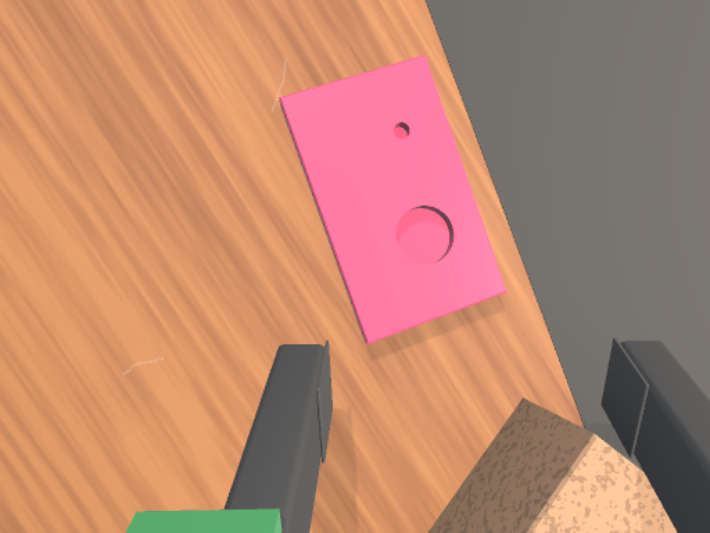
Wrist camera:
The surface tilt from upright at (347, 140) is 90°.
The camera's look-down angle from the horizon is 85°.
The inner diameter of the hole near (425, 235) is 2 centimetres.
